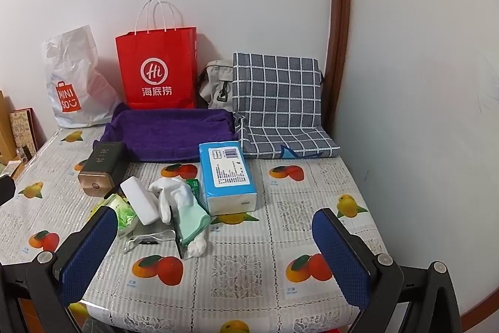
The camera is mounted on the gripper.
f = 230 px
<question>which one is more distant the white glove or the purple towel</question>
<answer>the purple towel</answer>
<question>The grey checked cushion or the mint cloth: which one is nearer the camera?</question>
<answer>the mint cloth</answer>
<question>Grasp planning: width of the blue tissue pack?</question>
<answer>9.4 centimetres</answer>
